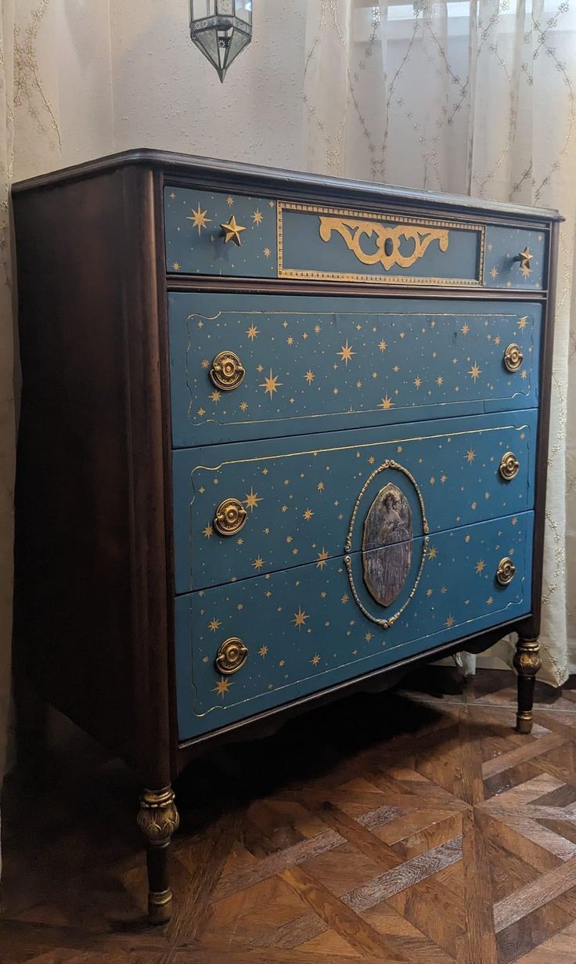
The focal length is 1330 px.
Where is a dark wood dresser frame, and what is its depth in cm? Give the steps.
Pixel: (128, 451)
Opposite edges: (151, 914), (174, 157)
Size in the image = sqrt((174 - 151)^2 + (914 - 157)^2) = 757 px
Physical size ≈ 116.7 cm
Depth = focal length * physical size / size in the image = 1330 * 116.7 / 757 = 205.0 cm
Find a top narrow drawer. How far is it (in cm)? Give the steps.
Pixel: (343, 245)
Opposite edges: (167, 228), (545, 262)
Size in the image = sqrt((545 - 167)^2 + (262 - 228)^2) = 380 px
Physical size ≈ 60.7 cm
Depth = focal length * physical size / size in the image = 1330 * 60.7 / 380 = 212.4 cm
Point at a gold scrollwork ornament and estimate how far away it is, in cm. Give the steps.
Pixel: (383, 240)
Opposite edges: (320, 232), (447, 247)
Size in the image = sqrt((447 - 320)^2 + (247 - 232)^2) = 128 px
Physical size ≈ 21.2 cm
Depth = focal length * physical size / size in the image = 1330 * 21.2 / 128 = 220.3 cm
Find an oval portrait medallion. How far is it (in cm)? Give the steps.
Pixel: (387, 545)
Opposite edges: (383, 604), (391, 482)
Size in the image = sqrt((391 - 383)^2 + (604 - 482)^2) = 122 px
Physical size ≈ 21.2 cm
Depth = focal length * physical size / size in the image = 1330 * 21.2 / 122 = 231.1 cm
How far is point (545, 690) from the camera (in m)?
2.962
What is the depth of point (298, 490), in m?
2.133
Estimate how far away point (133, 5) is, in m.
2.628
